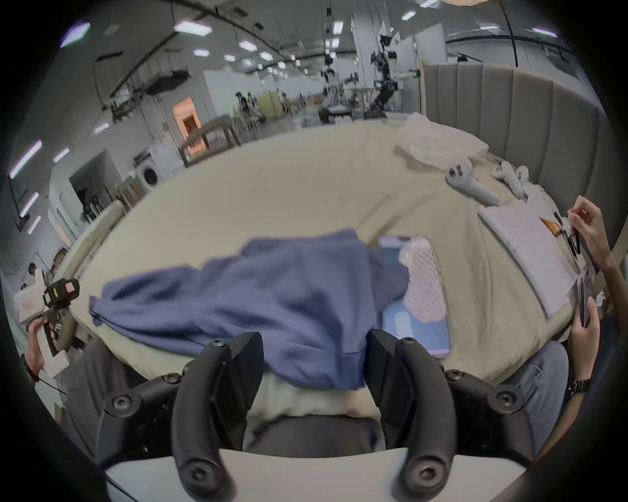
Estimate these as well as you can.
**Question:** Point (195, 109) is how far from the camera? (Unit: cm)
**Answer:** Approximately 476.8 cm.

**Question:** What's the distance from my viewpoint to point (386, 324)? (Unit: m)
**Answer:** I'd say 0.165 m.

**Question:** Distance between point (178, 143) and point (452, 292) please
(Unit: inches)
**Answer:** ~358.6 in

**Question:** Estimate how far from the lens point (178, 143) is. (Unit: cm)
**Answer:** It's 551.1 cm away.

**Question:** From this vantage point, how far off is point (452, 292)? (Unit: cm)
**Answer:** Looks like 17.0 cm.

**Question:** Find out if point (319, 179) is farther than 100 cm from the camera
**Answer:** no

